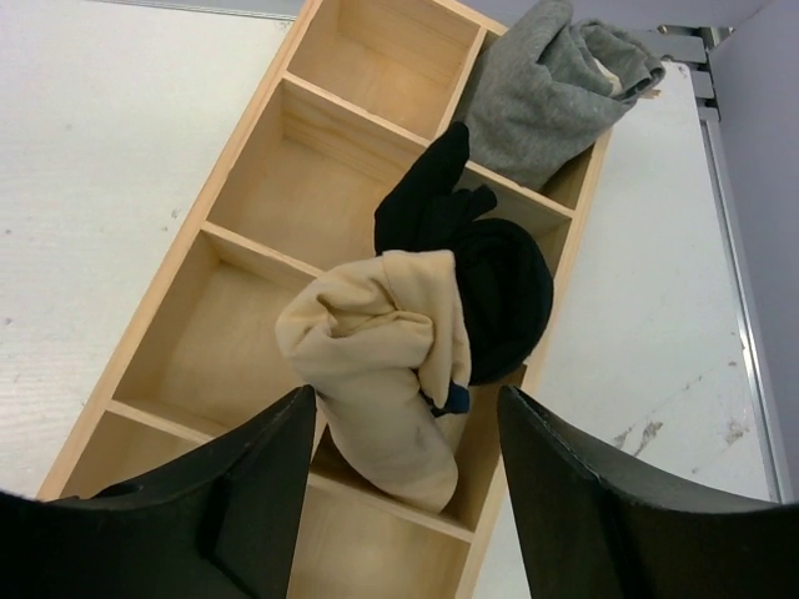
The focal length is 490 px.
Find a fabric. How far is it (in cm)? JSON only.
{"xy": [542, 96], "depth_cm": 19.9}
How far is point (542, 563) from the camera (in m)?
0.100
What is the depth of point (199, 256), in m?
0.201
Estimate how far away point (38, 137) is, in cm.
22.6
